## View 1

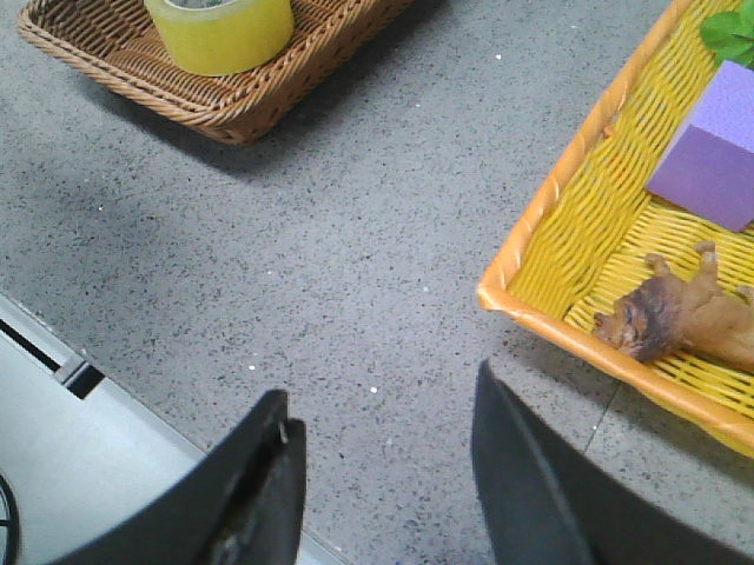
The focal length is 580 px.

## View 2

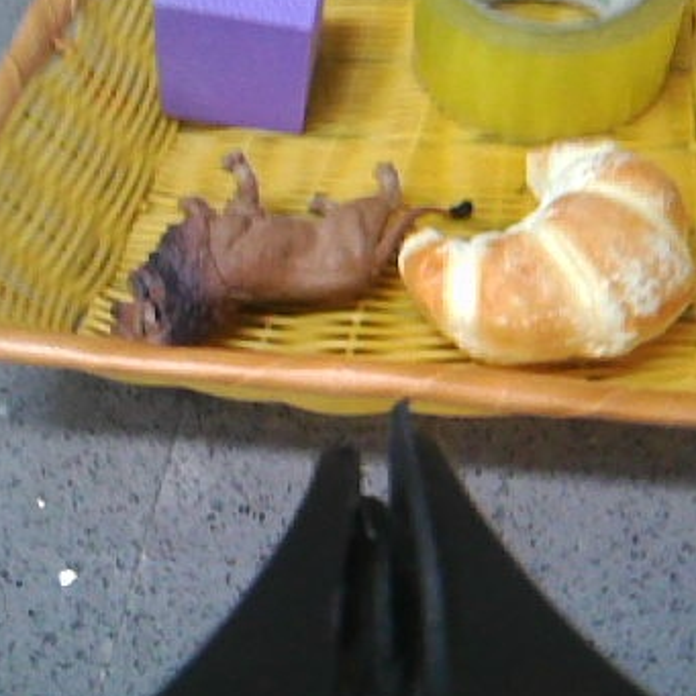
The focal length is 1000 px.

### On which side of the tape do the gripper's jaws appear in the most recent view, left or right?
Left.

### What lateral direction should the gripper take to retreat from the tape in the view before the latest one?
Right.

